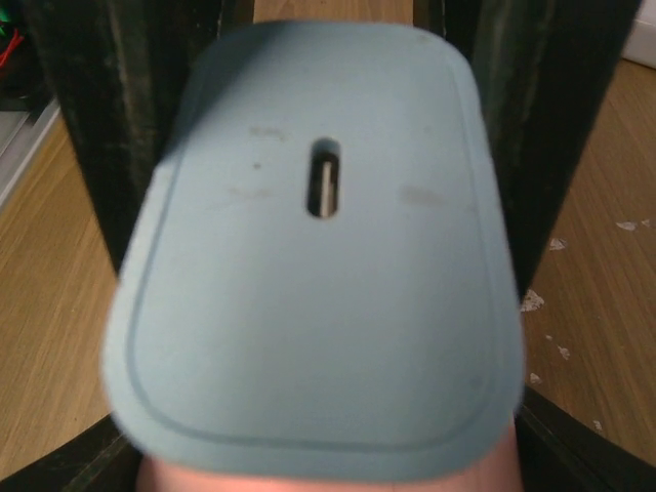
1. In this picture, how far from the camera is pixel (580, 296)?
Roughly 17.5 centimetres from the viewpoint.
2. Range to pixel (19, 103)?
Close to 25.3 centimetres.
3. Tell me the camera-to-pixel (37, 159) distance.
Close to 23.0 centimetres.
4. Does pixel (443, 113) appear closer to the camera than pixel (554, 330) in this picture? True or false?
true
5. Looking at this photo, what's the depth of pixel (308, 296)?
I'd estimate 3.4 centimetres.
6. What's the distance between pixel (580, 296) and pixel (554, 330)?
About 2.3 centimetres, straight-line.
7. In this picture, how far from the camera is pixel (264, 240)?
It's 3.6 centimetres away.
